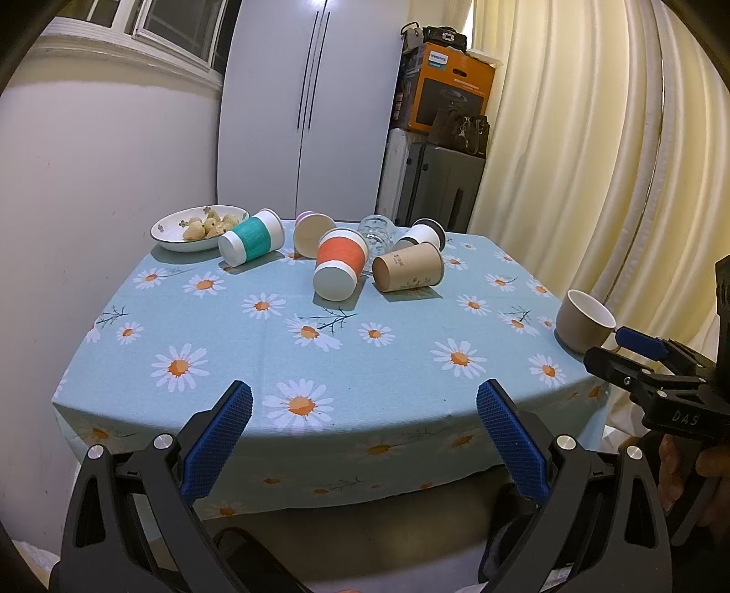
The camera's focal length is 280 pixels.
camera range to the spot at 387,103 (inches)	53
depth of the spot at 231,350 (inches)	11
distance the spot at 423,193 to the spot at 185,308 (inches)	48
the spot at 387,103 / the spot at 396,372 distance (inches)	65
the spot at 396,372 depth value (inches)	11
